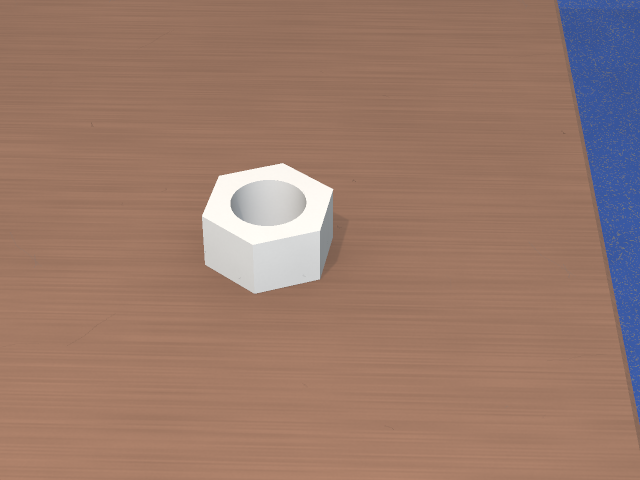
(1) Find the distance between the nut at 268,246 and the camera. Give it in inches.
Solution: 18.1 in
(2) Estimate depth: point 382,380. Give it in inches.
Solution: 17.3 in
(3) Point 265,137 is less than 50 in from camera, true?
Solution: yes
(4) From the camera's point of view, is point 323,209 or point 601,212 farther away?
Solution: point 601,212
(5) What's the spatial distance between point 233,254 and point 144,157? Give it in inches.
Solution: 3.1 in
